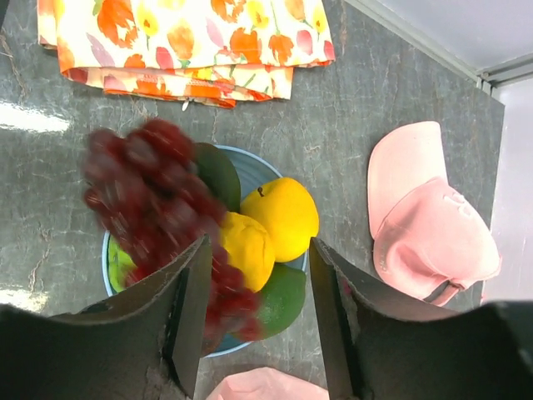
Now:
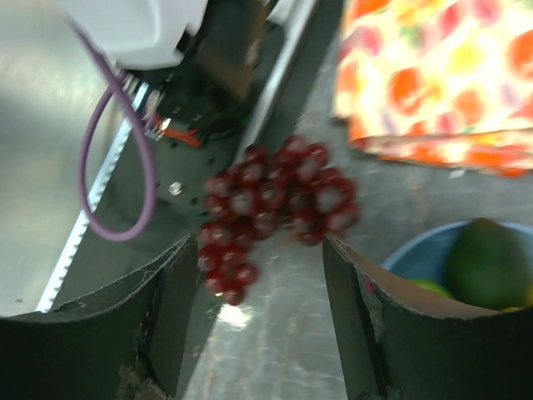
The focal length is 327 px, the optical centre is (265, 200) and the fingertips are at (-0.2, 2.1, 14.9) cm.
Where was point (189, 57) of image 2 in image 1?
out of view
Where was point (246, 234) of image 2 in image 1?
out of view
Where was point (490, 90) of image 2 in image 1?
[198, 27]
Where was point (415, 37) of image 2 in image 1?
out of view
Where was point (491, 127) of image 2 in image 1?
[204, 62]
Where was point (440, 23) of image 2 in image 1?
out of view
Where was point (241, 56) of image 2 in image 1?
out of view
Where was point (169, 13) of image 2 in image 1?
out of view
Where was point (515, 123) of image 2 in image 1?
[223, 59]
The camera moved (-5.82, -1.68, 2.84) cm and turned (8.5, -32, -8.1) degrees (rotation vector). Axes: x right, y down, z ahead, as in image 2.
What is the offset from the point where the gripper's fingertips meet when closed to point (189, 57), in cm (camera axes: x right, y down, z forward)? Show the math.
Match in image 1: out of view, so can't triangulate
Estimated depth ≈ 15.8 cm
Right of the camera = (x − centre x) × depth / focal length = (189 − 265) × 15.8 / 327 = -3.7 cm
Down from the camera = (y − centre y) × depth / focal length = (57 − 200) × 15.8 / 327 = -6.9 cm
Offset = (right, down, depth) − fingertips = (-3.7, -6.9, 15.8) − (-0.2, 2.1, 14.9) = (-3.5, -9.0, 0.9) cm
Between the fingers? no
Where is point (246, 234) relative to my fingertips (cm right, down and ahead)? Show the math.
Match in image 1: out of view, so can't triangulate
Estimated depth ≈ 26.2 cm
Right of the camera = (x − centre x) × depth / focal length = (246 − 265) × 26.2 / 327 = -1.5 cm
Down from the camera = (y − centre y) × depth / focal length = (234 − 200) × 26.2 / 327 = 2.7 cm
Offset = (right, down, depth) − fingertips = (-1.5, 2.7, 26.2) − (-0.2, 2.1, 14.9) = (-1.3, 0.6, 11.3) cm
Between the fingers? no
